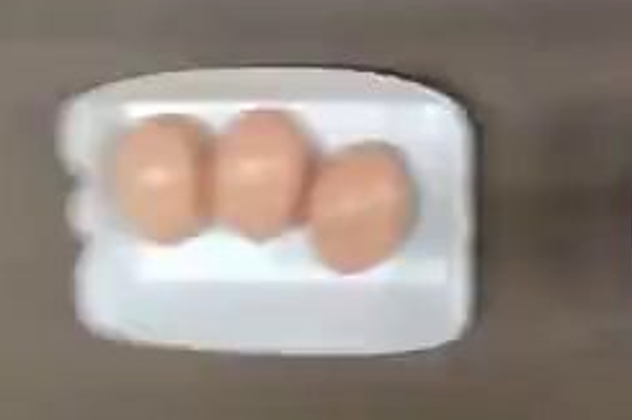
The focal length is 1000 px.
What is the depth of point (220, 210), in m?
0.430
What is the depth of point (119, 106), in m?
0.436
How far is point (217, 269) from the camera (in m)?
0.451
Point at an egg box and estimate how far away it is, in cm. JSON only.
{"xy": [220, 289], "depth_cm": 45.4}
